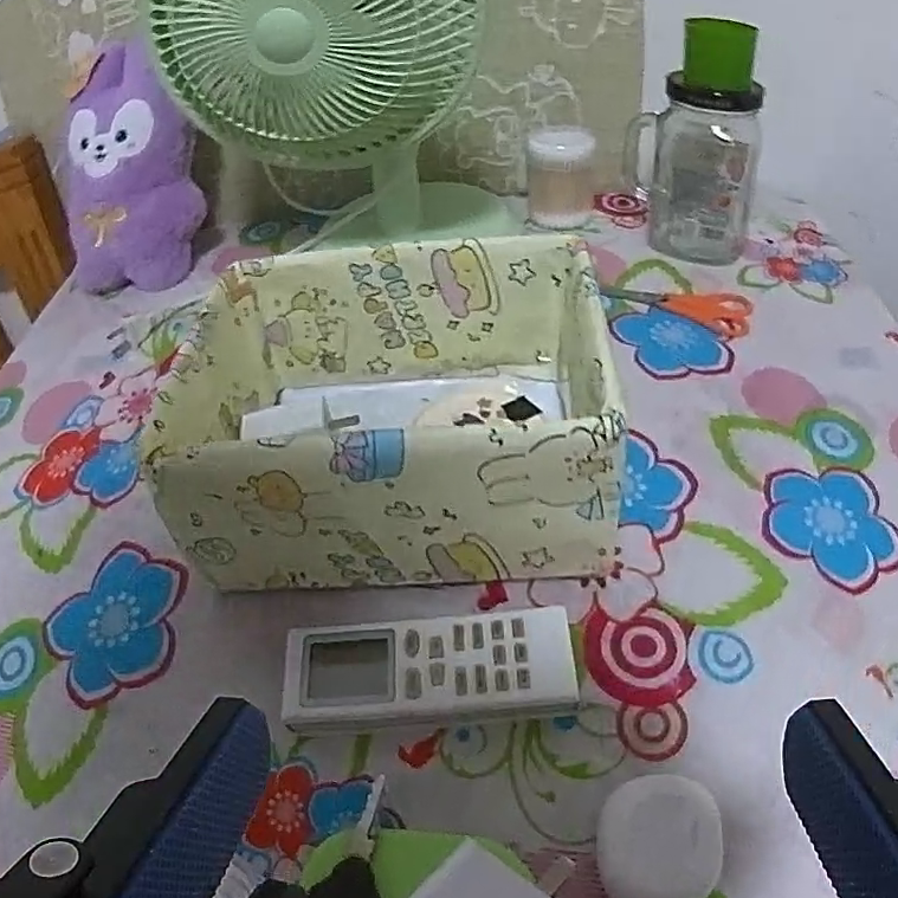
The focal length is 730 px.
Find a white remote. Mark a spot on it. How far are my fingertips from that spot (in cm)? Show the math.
Where the fingertips would meet: at (532, 712), depth ≈ 12.9 cm
White remote: at (435, 670), depth ≈ 29.0 cm
Ahead = object depth − fingertip depth = 29.0 − 12.9 = 16.1 cm
Right of the fingertips ≈ -3.8 cm
Down from the fingertips ≈ 2.8 cm
Distance = √(ahead² + right² + down²) = √(16.1² + (-3.8)² + 2.8²) = 16.8 cm
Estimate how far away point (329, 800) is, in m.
0.27
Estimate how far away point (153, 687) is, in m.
0.30
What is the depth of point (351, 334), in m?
0.40
